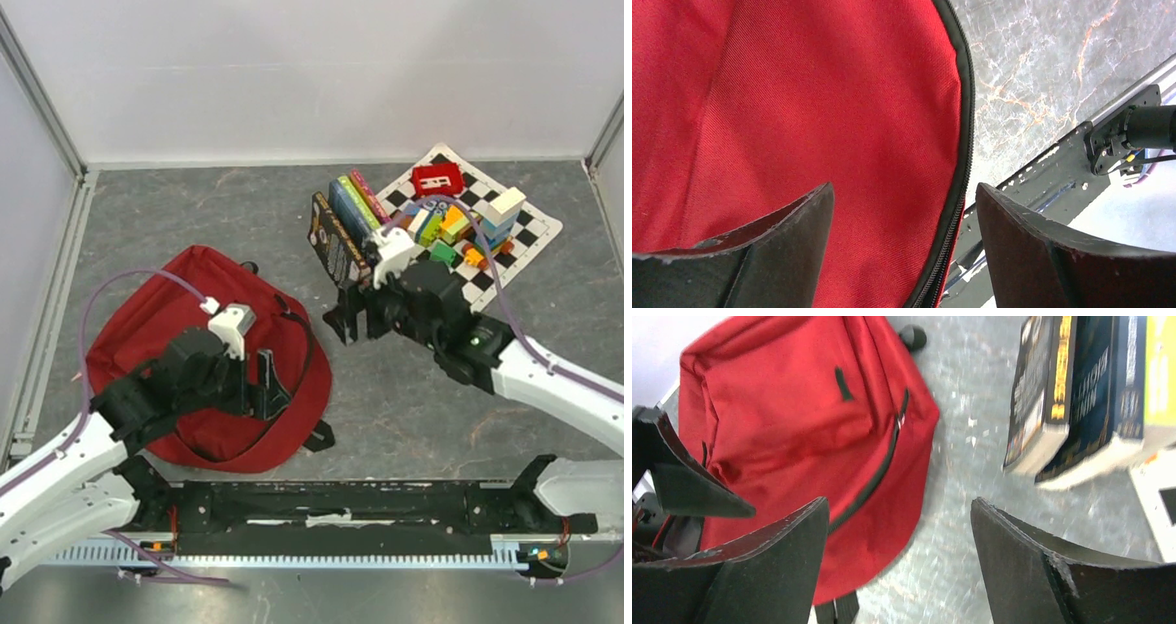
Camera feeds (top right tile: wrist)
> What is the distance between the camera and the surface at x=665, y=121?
16.0 cm.
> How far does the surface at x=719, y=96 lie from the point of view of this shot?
18.3 cm.
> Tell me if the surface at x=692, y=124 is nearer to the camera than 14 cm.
Nope.
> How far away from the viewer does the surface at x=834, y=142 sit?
21.6 cm.
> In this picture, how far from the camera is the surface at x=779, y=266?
8.4 cm.
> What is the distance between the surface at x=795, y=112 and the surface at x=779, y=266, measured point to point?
14.5 cm.
